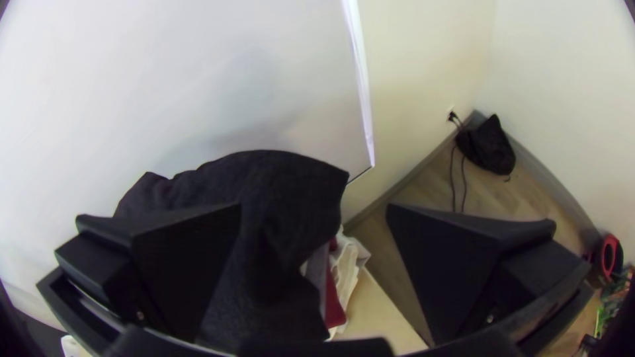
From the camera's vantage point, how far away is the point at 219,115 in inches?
16.03

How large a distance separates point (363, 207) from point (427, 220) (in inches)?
42.84

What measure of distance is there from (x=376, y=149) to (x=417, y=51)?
0.375 m

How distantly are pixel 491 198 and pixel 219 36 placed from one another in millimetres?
1574

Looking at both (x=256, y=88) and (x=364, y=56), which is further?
(x=364, y=56)

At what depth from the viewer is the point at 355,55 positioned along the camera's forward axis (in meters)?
0.490

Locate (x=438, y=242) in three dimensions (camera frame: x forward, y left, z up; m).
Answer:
(0.064, -0.040, -0.030)

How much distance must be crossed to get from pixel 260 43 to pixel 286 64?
0.239ft

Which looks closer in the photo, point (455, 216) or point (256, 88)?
point (455, 216)

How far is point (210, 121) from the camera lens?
1.324 ft

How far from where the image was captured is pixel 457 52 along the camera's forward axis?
0.700 meters

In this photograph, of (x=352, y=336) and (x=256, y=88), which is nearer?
(x=352, y=336)

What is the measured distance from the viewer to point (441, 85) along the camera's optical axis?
0.780 metres

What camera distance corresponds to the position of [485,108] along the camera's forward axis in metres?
1.181

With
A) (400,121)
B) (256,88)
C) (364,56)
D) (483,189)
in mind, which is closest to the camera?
(256,88)

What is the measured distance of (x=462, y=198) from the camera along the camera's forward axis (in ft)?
3.804

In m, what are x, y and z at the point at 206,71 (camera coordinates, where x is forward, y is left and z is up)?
(0.342, 0.192, 0.138)

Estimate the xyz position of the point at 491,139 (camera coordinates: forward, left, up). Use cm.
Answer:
(115.3, -111.6, 7.6)

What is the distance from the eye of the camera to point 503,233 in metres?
0.042

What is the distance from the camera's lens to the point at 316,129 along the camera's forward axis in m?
0.580

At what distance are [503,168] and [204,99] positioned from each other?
1645mm

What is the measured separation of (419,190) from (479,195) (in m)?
0.424

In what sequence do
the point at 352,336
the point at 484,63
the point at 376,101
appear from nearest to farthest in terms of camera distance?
the point at 352,336 → the point at 376,101 → the point at 484,63
